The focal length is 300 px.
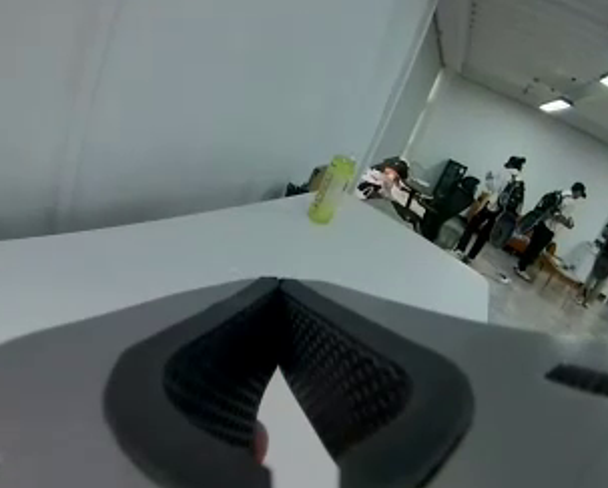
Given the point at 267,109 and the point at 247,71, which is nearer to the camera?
the point at 247,71

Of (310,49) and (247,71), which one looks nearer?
(247,71)

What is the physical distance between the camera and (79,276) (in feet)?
1.144

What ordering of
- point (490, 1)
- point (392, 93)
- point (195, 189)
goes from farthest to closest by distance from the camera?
point (490, 1)
point (392, 93)
point (195, 189)

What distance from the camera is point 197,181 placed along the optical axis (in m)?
0.720

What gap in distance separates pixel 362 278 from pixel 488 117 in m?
5.277

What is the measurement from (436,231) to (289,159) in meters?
2.603

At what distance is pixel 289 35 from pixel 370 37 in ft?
2.002

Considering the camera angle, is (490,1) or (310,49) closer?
(310,49)

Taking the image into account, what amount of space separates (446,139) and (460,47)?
5.429ft

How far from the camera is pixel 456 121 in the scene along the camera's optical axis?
4594 mm

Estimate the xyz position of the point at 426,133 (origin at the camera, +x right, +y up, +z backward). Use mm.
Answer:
(2152, 1785, -4797)

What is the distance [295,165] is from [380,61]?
0.742 meters

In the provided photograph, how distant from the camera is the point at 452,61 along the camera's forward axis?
13.251ft

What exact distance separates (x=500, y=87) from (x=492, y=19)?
78.37 inches

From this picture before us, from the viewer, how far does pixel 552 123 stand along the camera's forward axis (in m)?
4.193

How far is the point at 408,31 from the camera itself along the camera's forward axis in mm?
1445

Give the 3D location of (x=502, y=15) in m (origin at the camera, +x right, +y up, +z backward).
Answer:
(2.265, 2.256, -2.324)

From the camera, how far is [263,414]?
341 mm

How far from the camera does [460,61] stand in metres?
3.972

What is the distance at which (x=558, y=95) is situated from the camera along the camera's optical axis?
11.917ft

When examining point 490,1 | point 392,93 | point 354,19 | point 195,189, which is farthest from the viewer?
point 490,1

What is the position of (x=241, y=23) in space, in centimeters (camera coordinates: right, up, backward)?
(-12.6, 44.6, -49.5)
